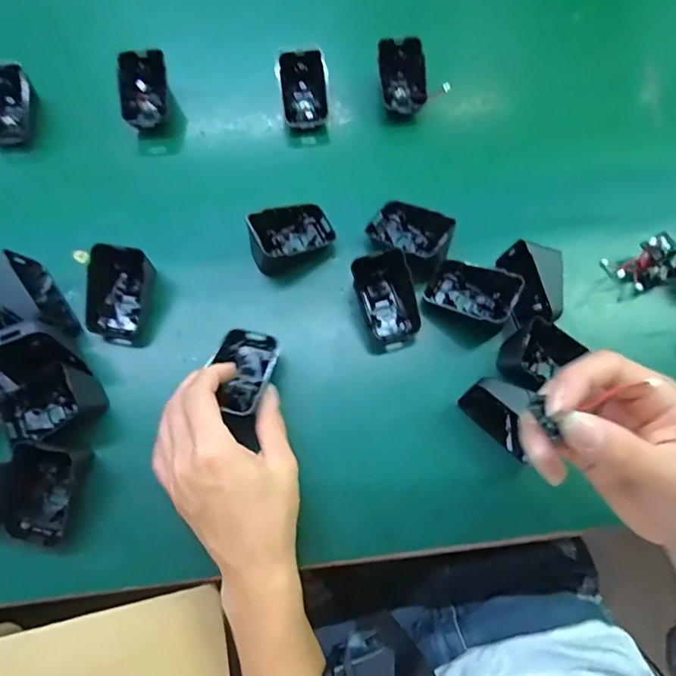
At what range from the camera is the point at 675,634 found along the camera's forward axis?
29.9 centimetres

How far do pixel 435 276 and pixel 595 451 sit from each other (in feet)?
0.67

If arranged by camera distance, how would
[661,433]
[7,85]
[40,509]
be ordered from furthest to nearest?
[7,85], [40,509], [661,433]

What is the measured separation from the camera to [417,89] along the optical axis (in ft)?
1.51

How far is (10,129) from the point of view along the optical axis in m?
0.45

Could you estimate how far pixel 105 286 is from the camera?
0.38 meters

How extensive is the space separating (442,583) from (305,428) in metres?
0.20

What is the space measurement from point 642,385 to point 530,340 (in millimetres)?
114

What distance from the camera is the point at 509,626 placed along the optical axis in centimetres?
42.6

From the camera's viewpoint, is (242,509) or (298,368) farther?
(298,368)

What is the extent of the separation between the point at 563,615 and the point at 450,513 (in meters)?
0.17

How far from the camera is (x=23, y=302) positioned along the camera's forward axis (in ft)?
1.18

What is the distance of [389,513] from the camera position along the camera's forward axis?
39.2cm

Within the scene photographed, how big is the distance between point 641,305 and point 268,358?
0.32m

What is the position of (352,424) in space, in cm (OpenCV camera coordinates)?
(1.2, 7.1, 40.3)

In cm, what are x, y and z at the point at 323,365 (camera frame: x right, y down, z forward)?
(-1.2, 2.3, 40.4)

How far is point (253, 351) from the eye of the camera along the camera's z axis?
0.38m

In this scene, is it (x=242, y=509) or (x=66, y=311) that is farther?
(x=66, y=311)

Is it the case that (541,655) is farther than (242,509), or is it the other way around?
(541,655)

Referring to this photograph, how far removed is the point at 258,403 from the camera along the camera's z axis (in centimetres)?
34.4

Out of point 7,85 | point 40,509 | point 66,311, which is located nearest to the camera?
point 40,509

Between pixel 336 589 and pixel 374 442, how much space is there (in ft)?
0.52

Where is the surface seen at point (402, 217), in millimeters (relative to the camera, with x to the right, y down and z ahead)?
(55, -102, 413)
